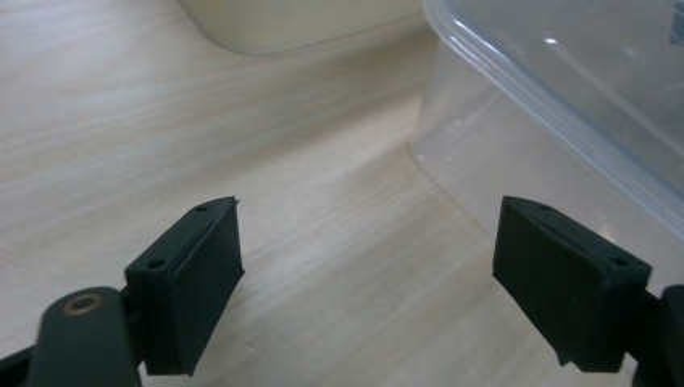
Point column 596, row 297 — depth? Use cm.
Its depth is about 6.3 cm.
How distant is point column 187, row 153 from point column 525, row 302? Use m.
Close to 0.117 m.
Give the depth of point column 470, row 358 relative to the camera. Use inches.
4.5 in, roughly.
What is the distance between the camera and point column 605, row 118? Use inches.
Around 7.8 in.
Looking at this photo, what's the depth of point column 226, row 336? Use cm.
It's 10.2 cm away.
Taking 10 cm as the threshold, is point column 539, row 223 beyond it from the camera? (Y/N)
N
